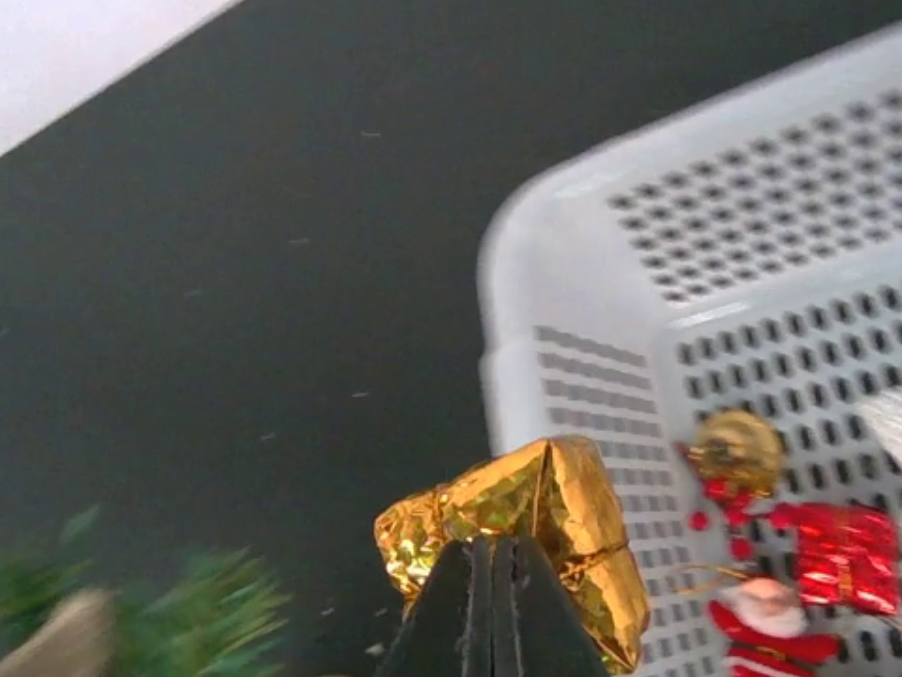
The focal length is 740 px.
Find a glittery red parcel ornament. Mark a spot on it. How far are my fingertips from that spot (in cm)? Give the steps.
Where the fingertips would meet: pixel (491, 576), depth ≈ 9.6 cm
Glittery red parcel ornament: pixel (846, 553), depth ≈ 25.4 cm
Ahead = object depth − fingertip depth = 25.4 − 9.6 = 15.8 cm
Right of the fingertips ≈ 12.9 cm
Down from the fingertips ≈ 4.8 cm
Straight-line distance = √(ahead² + right² + down²) = √(15.8² + 12.9² + 4.8²) = 21.0 cm
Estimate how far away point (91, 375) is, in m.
0.534
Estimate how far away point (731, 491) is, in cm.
29.4
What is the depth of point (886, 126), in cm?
24.6
